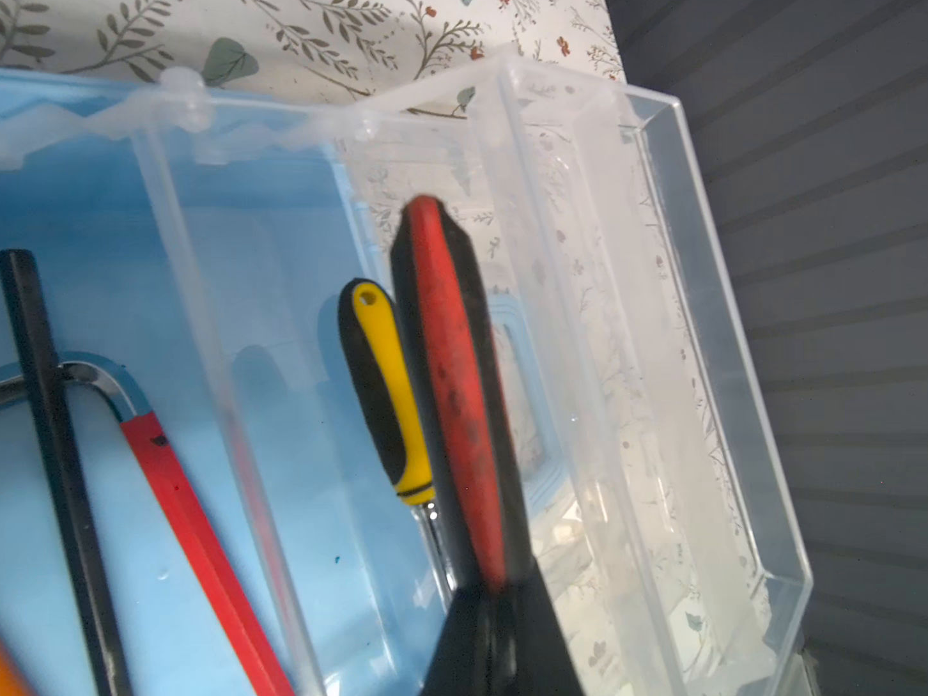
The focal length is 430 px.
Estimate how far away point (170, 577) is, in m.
0.157
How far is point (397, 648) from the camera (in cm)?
20.2
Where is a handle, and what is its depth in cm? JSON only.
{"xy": [367, 313], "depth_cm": 12.9}
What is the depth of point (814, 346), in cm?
43.5
